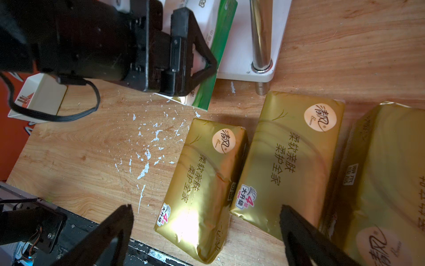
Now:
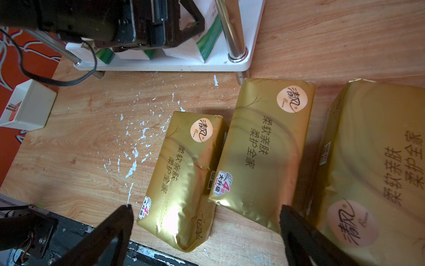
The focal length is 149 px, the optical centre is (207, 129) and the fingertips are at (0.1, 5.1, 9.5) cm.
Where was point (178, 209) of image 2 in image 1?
[199, 220]
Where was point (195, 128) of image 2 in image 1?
[217, 138]
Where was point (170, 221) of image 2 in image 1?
[190, 231]
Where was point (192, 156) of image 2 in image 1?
[214, 167]
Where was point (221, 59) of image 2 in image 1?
[243, 68]
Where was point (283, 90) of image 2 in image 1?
[311, 107]
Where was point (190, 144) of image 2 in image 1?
[211, 155]
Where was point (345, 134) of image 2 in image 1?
[376, 158]
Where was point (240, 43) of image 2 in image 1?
[267, 55]
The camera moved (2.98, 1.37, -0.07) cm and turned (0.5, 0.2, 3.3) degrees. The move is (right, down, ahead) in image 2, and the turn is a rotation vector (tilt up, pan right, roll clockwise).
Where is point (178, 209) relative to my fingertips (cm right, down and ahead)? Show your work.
Match in image 1: (199, 220)
Lens distortion: small
Without the rotation = (199, 220) rotated by (-0.5, -0.2, -3.3) degrees = (204, 222)
Shift in x = 204 - 178 = 26 px
Pixels from centre = 204 - 207 = -3 px
Depth = (focal length * move right - pixels from centre * move ahead) / shift = (149 * 2.98 - (-3) * (-0.07)) / 26 = (444.02 - 0.21) / 26 = 443.81 / 26 = 17.1 cm
Right of the camera ~ -3.4 cm
Down from the camera ~ 8.6 cm
Offset = (right, down, depth) - fingertips = (-3.4, 8.6, 17.1) - (0.1, 5.1, 9.5) = (-3.5, 3.5, 7.6) cm
Between the fingers? no
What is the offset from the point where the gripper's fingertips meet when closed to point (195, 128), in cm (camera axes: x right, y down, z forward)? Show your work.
Match in image 1: (217, 138)
Lens distortion: small
Without the rotation = (217, 138) rotated by (-0.5, -0.2, -3.3) degrees = (217, 139)
Shift in x = 217 - 195 = 22 px
Pixels from centre = 217 - 207 = 10 px
Depth = (focal length * move right - pixels from centre * move ahead) / shift = (149 * 2.98 - 10 * (-0.07)) / 22 = (444.02 - (-0.7)) / 22 = 444.72 / 22 = 20.2 cm
Right of the camera = (x - centre x) * depth / focal length = (195 - 207) * 20.2 / 149 = -1.6 cm
Down from the camera = (y - centre y) * depth / focal length = (128 - 129) * 20.2 / 149 = -0.1 cm
Offset = (right, down, depth) - fingertips = (-1.6, -0.1, 20.2) - (0.1, 5.1, 9.5) = (-1.7, -5.2, 10.7) cm
Between the fingers? no
